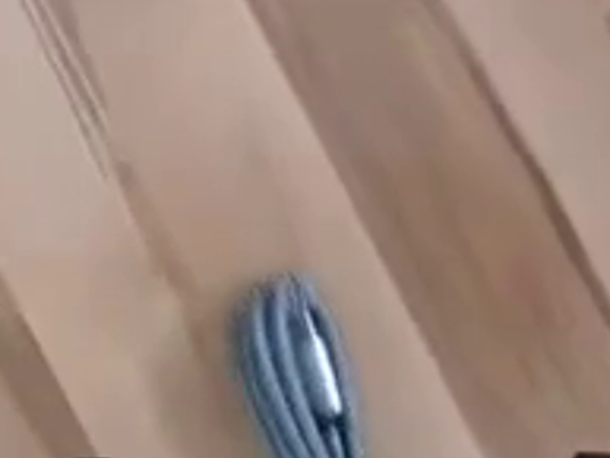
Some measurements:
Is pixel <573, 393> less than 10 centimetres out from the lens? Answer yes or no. no
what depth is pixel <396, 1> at 25.9 centimetres.
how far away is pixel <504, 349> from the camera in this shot Estimated at 26.0 centimetres.
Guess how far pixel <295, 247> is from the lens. 26.3 centimetres from the camera.
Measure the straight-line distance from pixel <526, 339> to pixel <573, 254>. 2.4 centimetres
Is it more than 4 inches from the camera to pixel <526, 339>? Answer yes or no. yes
